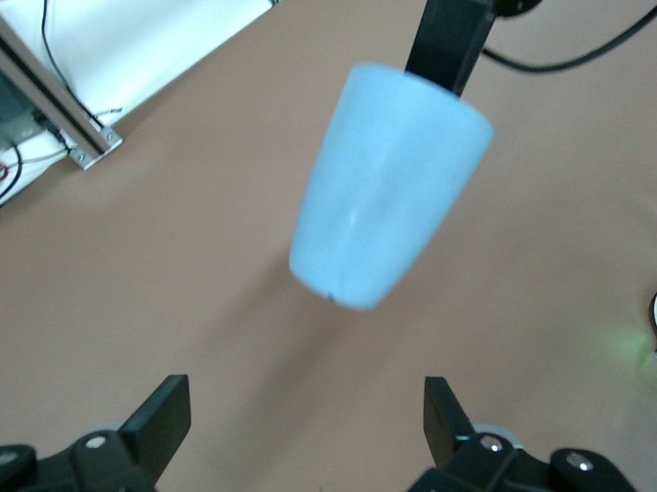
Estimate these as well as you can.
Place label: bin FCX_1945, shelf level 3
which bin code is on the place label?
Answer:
The bin code is FCX_1945.
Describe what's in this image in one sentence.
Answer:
A light blue cup is at the end of a black arm over a plain tan surface, with two black gripper fingers at the bottom edge and a metal frame with wires at the top left.
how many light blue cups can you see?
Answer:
There is one light blue cup.
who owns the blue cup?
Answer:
Can't tell from the photo.
farther from camera: the cup @ (385, 190) or the spot at pixel (618, 360)?
Answer:
spot at pixel (618, 360)
How far into the scene is the spot at pixel (417, 128), counting from the camera, in centimetres?
Answer:
25.5
How far apart, point to point, are the cup @ (385, 190) and the spot at pixel (509, 120), in centimetres?
Answer:
66.3
